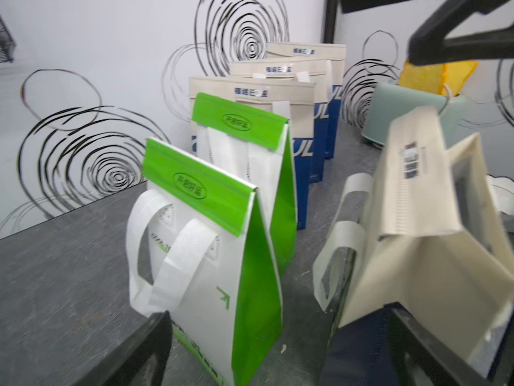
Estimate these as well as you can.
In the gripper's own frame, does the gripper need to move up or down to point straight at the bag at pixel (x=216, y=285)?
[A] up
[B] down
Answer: B
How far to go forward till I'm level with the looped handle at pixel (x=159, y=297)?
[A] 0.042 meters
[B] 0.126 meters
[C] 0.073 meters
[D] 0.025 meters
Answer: C
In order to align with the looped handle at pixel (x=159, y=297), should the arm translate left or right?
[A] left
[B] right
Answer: A
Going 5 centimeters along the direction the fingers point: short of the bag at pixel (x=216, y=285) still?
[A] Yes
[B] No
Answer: A
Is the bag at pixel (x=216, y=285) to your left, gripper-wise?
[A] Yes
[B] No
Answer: A
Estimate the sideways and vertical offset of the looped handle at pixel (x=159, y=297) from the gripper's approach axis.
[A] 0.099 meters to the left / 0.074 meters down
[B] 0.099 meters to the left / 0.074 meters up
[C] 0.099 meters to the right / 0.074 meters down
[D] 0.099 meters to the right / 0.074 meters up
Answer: A
